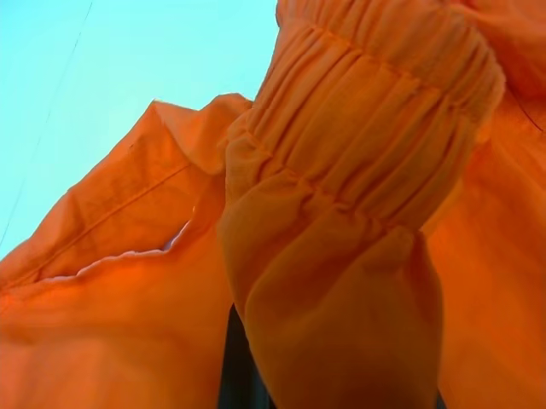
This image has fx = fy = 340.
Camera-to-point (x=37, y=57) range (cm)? 33.8
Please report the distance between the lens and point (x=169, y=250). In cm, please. 13.2
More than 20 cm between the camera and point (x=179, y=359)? no
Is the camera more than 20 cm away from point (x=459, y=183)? no
